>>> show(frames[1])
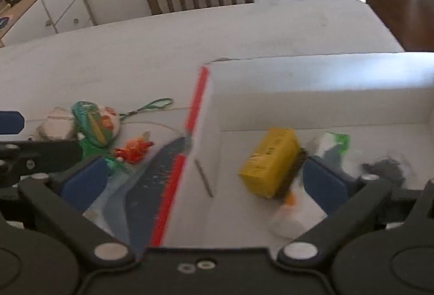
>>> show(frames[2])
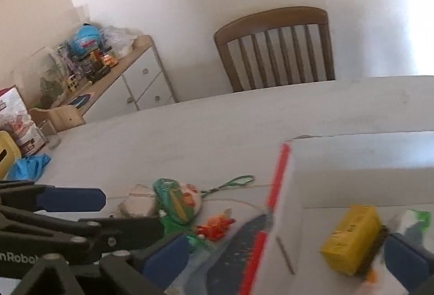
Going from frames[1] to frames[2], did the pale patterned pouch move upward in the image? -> no
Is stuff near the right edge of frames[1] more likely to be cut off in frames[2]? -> yes
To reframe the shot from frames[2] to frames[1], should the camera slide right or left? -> right
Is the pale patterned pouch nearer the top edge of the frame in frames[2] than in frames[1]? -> no
